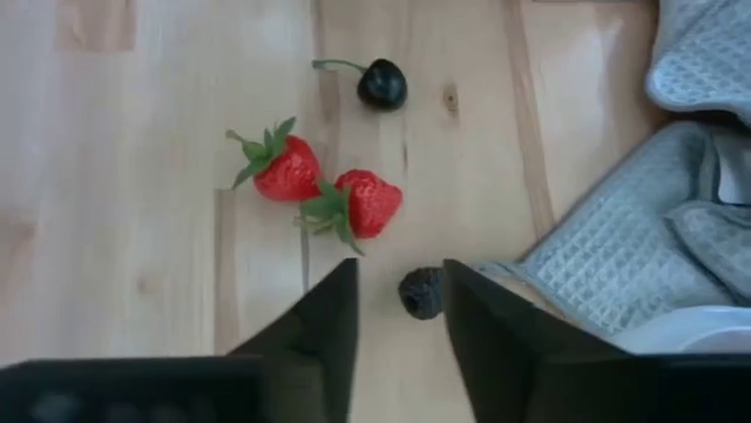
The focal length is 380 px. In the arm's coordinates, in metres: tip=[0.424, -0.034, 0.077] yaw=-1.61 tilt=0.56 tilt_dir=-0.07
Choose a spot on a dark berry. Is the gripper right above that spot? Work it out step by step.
Dark berry: pixel (421, 291)
Where the gripper would land: (392, 281)
Gap right in the image ≈ 0.013 m
Gap up in the image ≈ -0.005 m
Image right, in the arm's axes = (cos(yaw), sin(yaw)) = (cos(-1.61), sin(-1.61)) = (-0.039, -0.999)
Image up, in the arm's axes = (-sin(yaw), cos(yaw)) = (0.999, -0.039)
Move = gap right × image right + gap up × image up = 0.013 × (-0.039, -0.999) + (-0.005) × (0.999, -0.039) = (-0.006, -0.013) m
Goal = tip + move = (0.424, -0.034) + (-0.006, -0.013) = (0.418, -0.047) m
Length of the move = √((-0.006)² + (-0.013)²) = 0.014 m
Lined up (within 0.02 m)? 0.014 < 0.02, so yes
